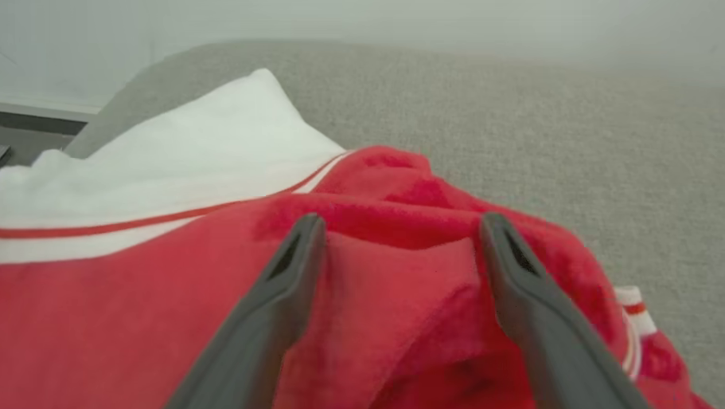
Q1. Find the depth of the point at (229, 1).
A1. Roughly 46.0 cm from the viewpoint.

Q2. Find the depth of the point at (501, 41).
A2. Roughly 40.3 cm from the viewpoint.

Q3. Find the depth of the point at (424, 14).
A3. Roughly 40.4 cm from the viewpoint.

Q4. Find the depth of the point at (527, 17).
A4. Roughly 37.3 cm from the viewpoint.

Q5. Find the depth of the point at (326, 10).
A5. Roughly 43.3 cm from the viewpoint.

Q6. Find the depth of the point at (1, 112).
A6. Roughly 69.4 cm from the viewpoint.

